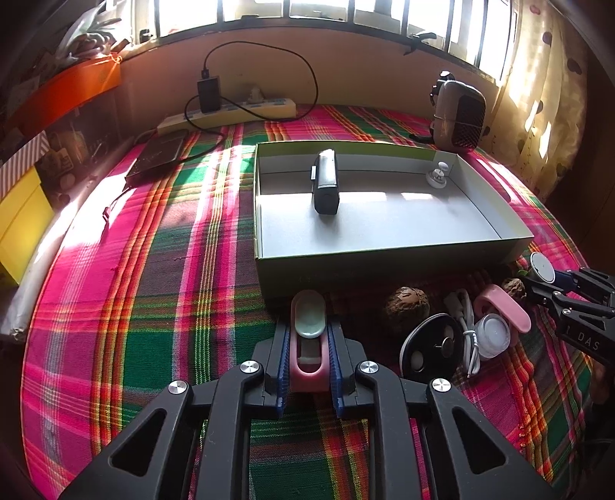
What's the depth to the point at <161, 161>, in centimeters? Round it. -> Depth: 23 centimeters.
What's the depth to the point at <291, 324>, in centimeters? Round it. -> Depth: 11 centimeters.
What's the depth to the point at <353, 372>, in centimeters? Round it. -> Depth: 8 centimeters.
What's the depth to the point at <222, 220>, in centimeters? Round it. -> Depth: 18 centimeters.
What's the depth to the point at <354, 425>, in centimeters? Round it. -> Depth: 9 centimeters.
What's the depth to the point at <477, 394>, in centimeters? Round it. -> Depth: 10 centimeters.
